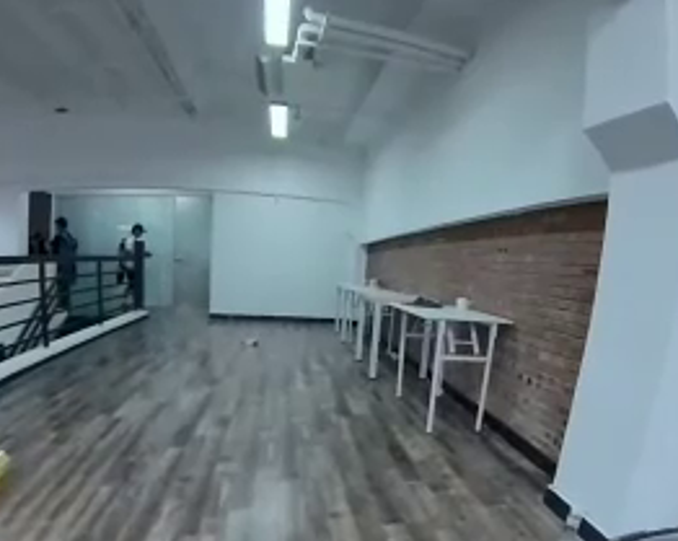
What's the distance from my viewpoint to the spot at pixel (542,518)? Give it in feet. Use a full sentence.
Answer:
In camera coordinates, the spot at pixel (542,518) has a depth of 4.2 ft.
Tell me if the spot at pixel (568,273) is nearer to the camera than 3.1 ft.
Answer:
Nope.
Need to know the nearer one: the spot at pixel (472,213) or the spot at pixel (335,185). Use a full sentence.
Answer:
Depth-wise, of the spot at pixel (472,213) and the spot at pixel (335,185), the nearer is the spot at pixel (472,213).
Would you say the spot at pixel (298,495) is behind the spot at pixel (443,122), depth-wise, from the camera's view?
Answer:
Nope.
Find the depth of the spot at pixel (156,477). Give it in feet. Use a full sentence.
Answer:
From the lens, the spot at pixel (156,477) is about 5.1 ft away.
